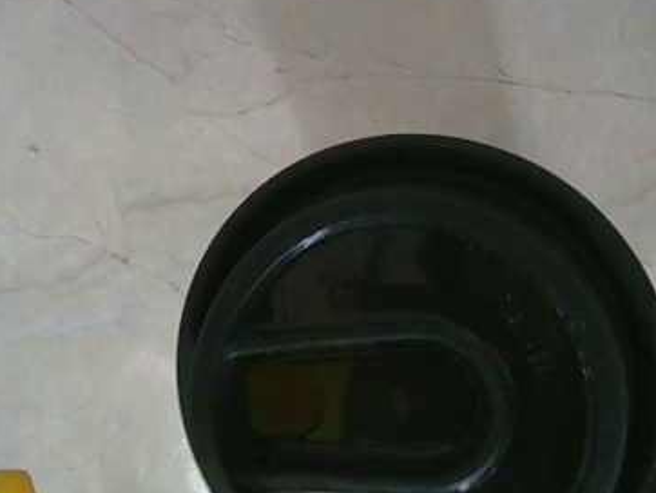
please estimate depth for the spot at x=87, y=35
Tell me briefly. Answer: In this image, the depth of the spot at x=87, y=35 is roughly 255 mm.
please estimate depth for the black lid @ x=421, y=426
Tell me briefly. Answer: In this image, the depth of the black lid @ x=421, y=426 is roughly 117 mm.
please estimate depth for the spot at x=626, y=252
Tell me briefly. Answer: In this image, the depth of the spot at x=626, y=252 is roughly 117 mm.
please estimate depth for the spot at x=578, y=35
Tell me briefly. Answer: In this image, the depth of the spot at x=578, y=35 is roughly 215 mm.
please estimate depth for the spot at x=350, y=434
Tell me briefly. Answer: In this image, the depth of the spot at x=350, y=434 is roughly 121 mm.
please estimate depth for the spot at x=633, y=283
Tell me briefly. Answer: In this image, the depth of the spot at x=633, y=283 is roughly 116 mm.
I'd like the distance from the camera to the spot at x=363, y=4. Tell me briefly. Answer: The spot at x=363, y=4 has a depth from the camera of 230 mm.
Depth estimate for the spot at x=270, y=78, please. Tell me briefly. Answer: The camera is separated from the spot at x=270, y=78 by 240 mm.
